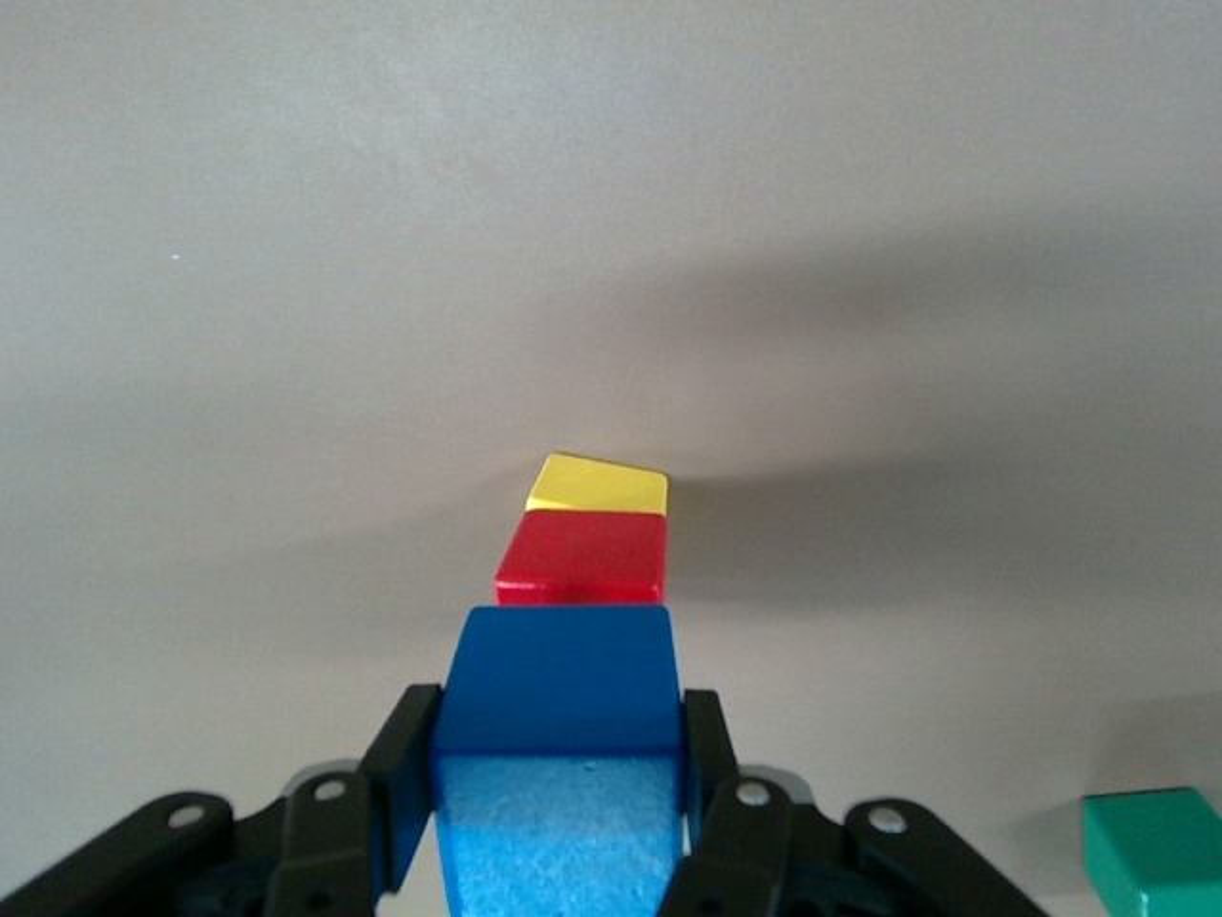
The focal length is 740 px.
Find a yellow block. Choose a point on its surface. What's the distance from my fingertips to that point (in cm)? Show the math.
Where the fingertips would meet: pixel (567, 730), depth ≈ 16.4 cm
Yellow block: pixel (598, 486), depth ≈ 27.2 cm
Forward = object depth - fingertip depth = 27.2 - 16.4 = 10.8 cm
Right of the fingertips ≈ 0.4 cm
Down from the fingertips ≈ -5.1 cm
Total distance = √(forward² + right² + down²) = √(10.8² + 0.4² + (-5.1)²) = 12.0 cm
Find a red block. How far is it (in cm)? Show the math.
Location: (583, 558)
Opposite edges: (505, 557), (665, 557)
Apparent size = 665 - 505 = 160 px
True size ≈ 4.8 cm
Distance = focal length × true size / apparent size = 740 × 4.8 / 160 = 22.2 cm
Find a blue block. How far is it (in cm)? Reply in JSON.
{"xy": [562, 755], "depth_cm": 13.4}
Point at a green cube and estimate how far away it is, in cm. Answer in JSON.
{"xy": [1154, 860], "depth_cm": 30.8}
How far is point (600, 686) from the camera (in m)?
0.151
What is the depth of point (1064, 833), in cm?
35.0
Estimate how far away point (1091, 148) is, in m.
0.245
